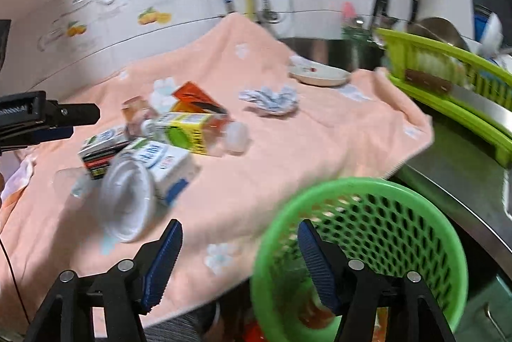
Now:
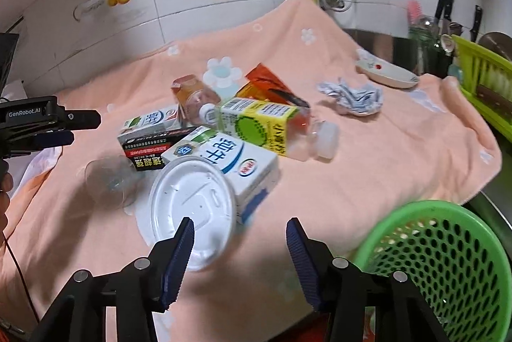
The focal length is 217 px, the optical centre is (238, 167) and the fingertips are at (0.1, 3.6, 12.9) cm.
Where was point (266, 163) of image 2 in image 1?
[179, 158]
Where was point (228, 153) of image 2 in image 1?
[155, 154]
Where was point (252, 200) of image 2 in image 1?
[173, 187]
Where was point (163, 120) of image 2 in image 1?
[114, 136]
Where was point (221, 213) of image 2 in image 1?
[145, 196]
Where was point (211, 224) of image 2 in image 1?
[140, 205]
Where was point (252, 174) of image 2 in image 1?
[170, 166]
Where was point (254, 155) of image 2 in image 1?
[173, 153]
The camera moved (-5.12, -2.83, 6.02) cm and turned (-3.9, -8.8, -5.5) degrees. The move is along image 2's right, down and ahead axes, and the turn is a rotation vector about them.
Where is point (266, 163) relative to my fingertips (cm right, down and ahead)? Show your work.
In image 1: (179, 158)
Lens distortion: small
With the camera's turn undone = (179, 158) rotated by (3.9, 8.8, 5.5) degrees = (215, 140)
Parallax in x = 215 - 266 = -51 px
Pixels from centre = 215 - 238 = -23 px
Depth = (focal length · move right - pixels from centre · move ahead) / parallax = (217 · (-5.12) - (-23) · 6.02) / (-51) = (-1111.04 - (-138.46)) / (-51) = -972.58 / (-51) = 19.1 cm
Right of the camera = (x - centre x) · depth / focal length = (266 - 238) · 19.1 / 217 = 2.5 cm
Down from the camera = (y - centre y) · depth / focal length = (163 - 167) · 19.1 / 217 = -0.4 cm
Offset = (right, down, depth) - fingertips = (2.5, -0.4, 19.1) - (0.1, 3.6, 12.9) = (2.4, -4.0, 6.2) cm
Is that point where the fingertips would close? no
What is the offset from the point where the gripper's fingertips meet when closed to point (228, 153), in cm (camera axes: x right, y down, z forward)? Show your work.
In image 1: (155, 154)
Lens distortion: too large to triangulate
Depth by eye ≈ 20.9 cm
Right of the camera = (x - centre x) · depth / focal length = (228 - 238) · 20.9 / 217 = -1.0 cm
Down from the camera = (y - centre y) · depth / focal length = (153 - 167) · 20.9 / 217 = -1.3 cm
Offset = (right, down, depth) - fingertips = (-1.0, -1.3, 20.9) - (0.1, 3.6, 12.9) = (-1.1, -4.9, 8.0) cm
Is that point where the fingertips would close? no
